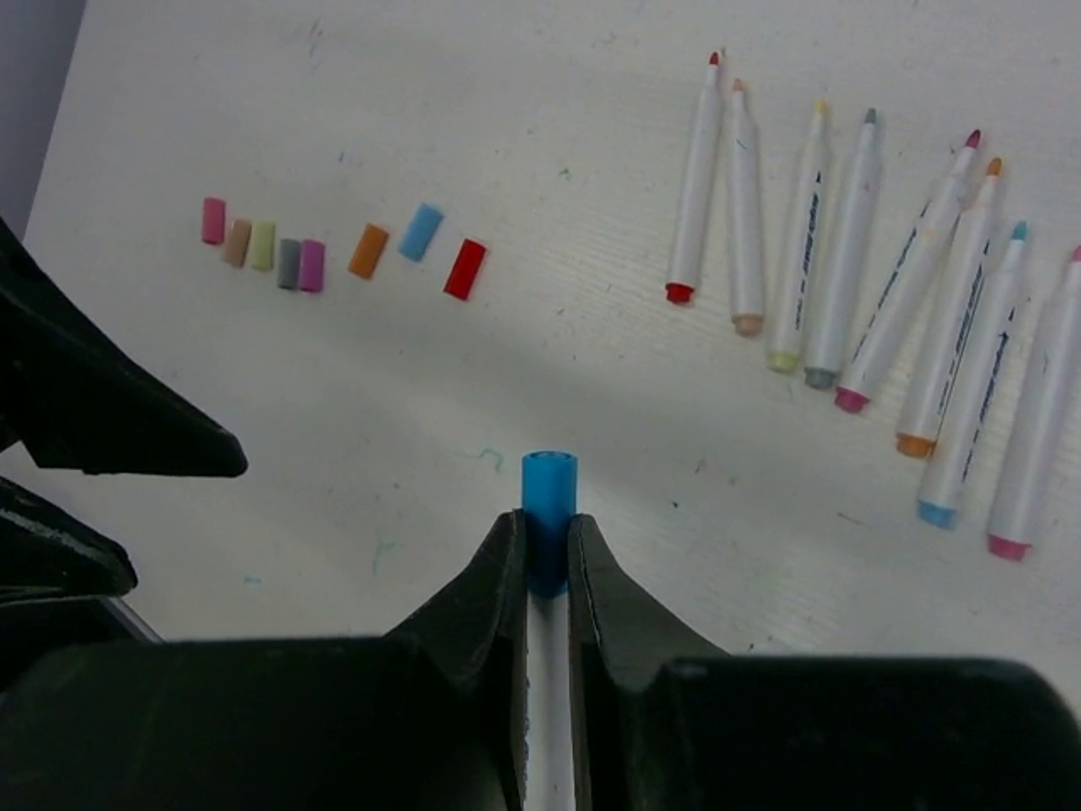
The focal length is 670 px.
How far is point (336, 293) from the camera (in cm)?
39.8
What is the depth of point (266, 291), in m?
0.428
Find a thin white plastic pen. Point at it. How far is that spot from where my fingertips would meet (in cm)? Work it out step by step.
Where the fingertips would meet: at (547, 496), depth: about 14.9 cm
Thin white plastic pen: at (835, 291), depth: about 25.8 cm
Forward = object depth - fingertip depth = 25.8 - 14.9 = 10.9 cm
Right of the fingertips: about 11.1 cm
Down from the fingertips: about -6.6 cm
Total distance = sqrt(forward^2 + right^2 + down^2) = sqrt(10.9^2 + 11.1^2 + (-6.6)^2) = 16.9 cm
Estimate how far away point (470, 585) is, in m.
0.099
